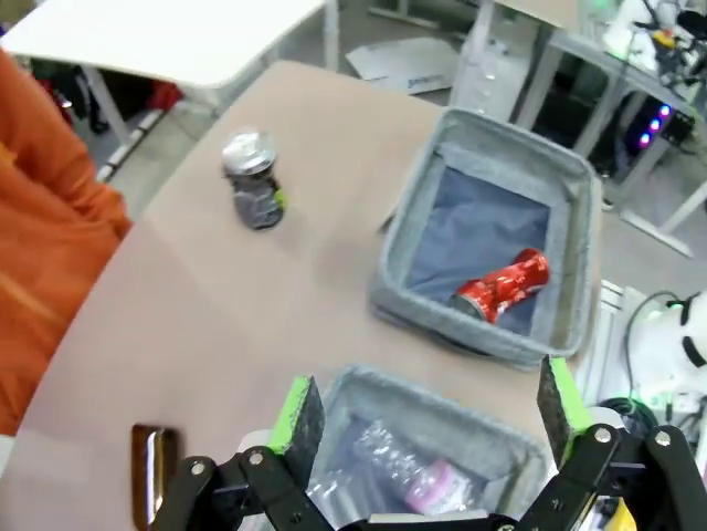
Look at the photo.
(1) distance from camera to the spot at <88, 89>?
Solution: 1487 mm
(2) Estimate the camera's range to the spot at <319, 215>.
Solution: 502 mm
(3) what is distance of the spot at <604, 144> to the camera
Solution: 1509 mm
